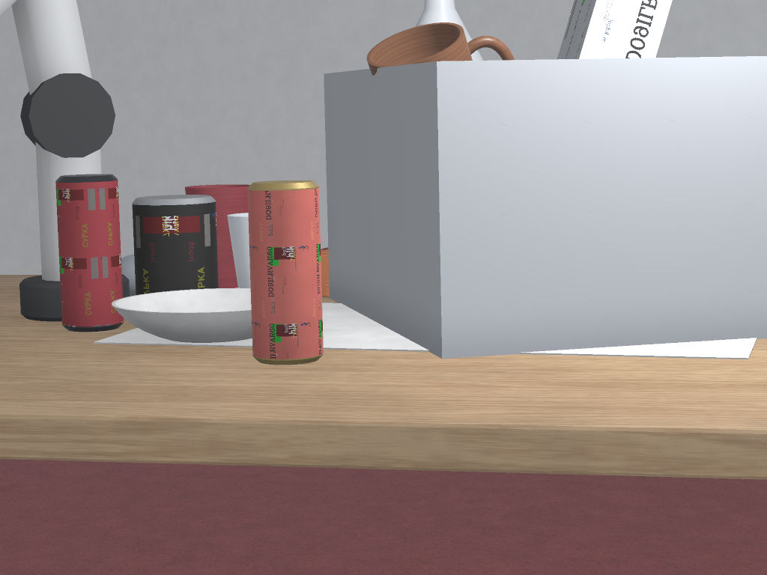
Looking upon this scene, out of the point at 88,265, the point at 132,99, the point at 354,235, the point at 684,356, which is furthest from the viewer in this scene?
the point at 132,99

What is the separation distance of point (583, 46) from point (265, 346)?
34.6cm

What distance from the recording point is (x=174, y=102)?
238.97 inches

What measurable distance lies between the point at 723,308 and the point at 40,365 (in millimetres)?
527

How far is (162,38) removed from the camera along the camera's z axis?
19.897 feet

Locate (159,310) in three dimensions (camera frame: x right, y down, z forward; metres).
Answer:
(-0.193, 0.020, 1.364)

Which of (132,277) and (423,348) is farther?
(132,277)

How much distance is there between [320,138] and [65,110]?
435.1 centimetres

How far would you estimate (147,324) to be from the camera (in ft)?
4.15

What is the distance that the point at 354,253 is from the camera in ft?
4.77

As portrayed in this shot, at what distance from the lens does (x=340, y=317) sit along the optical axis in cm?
141.7

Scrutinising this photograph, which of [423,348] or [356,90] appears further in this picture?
[356,90]

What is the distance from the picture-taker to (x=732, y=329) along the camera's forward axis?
1.24 metres

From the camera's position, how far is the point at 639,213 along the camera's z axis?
1.21m

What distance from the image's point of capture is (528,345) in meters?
1.20

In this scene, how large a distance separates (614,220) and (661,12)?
0.587 feet

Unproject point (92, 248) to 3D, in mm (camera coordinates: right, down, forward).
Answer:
(-249, -34, 1359)

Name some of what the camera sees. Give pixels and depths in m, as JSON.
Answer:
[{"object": "can", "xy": [89, 251], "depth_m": 1.359}]
